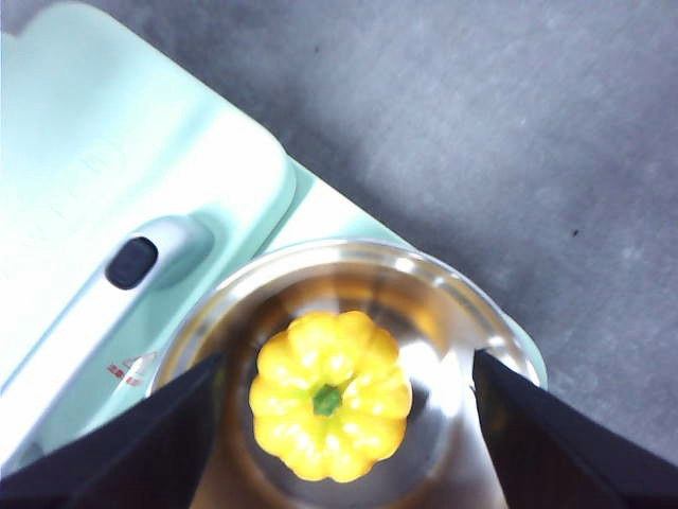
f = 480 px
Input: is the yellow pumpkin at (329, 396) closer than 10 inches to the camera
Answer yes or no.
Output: yes
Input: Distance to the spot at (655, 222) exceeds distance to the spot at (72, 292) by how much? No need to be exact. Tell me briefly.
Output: Close to 4 inches.
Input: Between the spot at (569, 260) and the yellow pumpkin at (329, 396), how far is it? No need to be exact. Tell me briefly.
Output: ~8 inches
